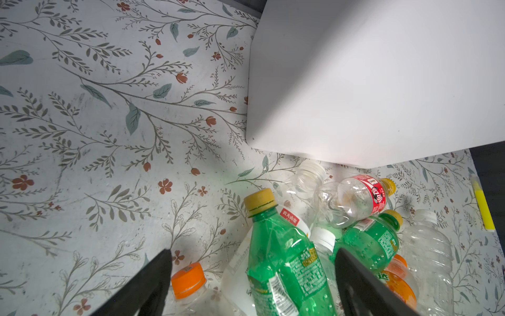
Looking through the back of a transparency of this image, is the green bottle near <290, 289> on the right or left of the orange cap near <188, 280>?
=> Left
If you trim the photo inward from its right edge, which gets cut off first, the orange cap near <188, 280> or the green bottle near <290, 289>?
=> The green bottle
Cropping slivers off the image's lower edge, which object is lost sooner, the yellow cap near <260, 201> or the orange cap near <188, 280>?
=> The orange cap
If this photo were flipped upside down, would the yellow cap near <260, 201> appear below the orange cap near <188, 280>?
=> Yes
